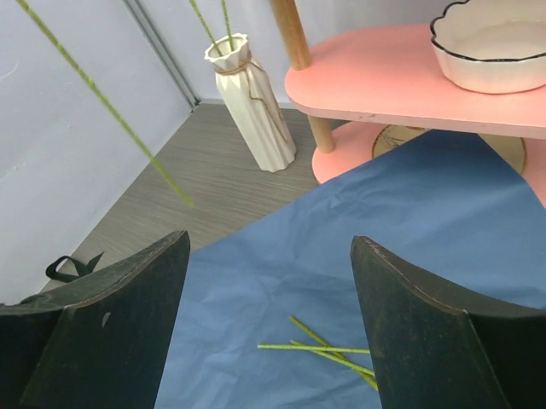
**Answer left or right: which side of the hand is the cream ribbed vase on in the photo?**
left

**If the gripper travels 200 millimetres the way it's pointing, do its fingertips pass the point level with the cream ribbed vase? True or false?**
false

